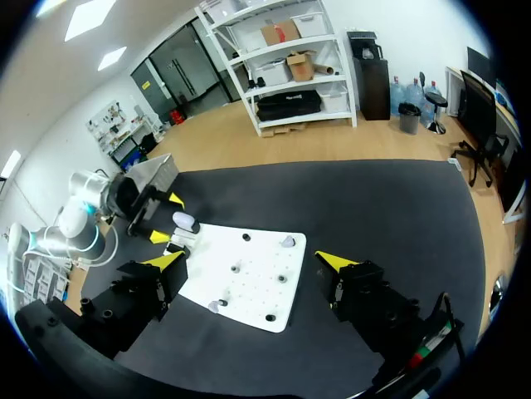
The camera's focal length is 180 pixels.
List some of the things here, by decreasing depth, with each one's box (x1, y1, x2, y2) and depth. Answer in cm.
- black bag: [139, 133, 158, 155]; 369.7 cm
- black bag: [257, 90, 321, 121]; 175.3 cm
- white metal shelf: [258, 111, 353, 129]; 165.3 cm
- white plastic bin: [316, 83, 348, 113]; 143.9 cm
- white plastic bin: [256, 58, 292, 86]; 140.1 cm
- white metal shelf: [246, 74, 346, 98]; 131.5 cm
- cardboard box: [286, 51, 315, 81]; 121.4 cm
- white plastic basket: [126, 154, 178, 220]; 51.7 cm
- white perforated board: [172, 224, 306, 332]; 25.5 cm

